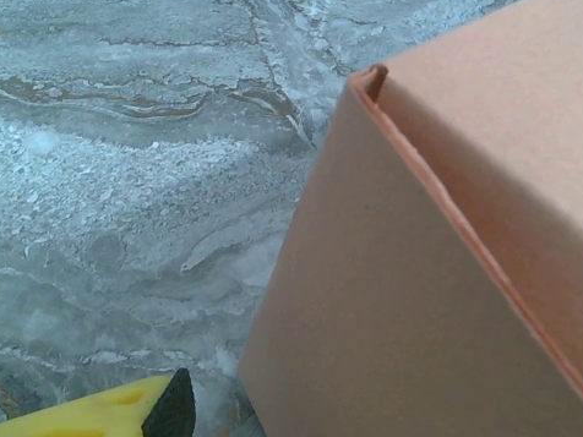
camera depth of point (577, 10) (centimeters) ... 5.9
Distance (point (157, 329), point (59, 5)) (centimeters) ... 17.8
point (16, 343) z-depth (centimeters) ... 12.6
farther one between point (157, 329) and point (59, 5) ... point (59, 5)
point (196, 28) depth estimate (centimeters) ... 23.9
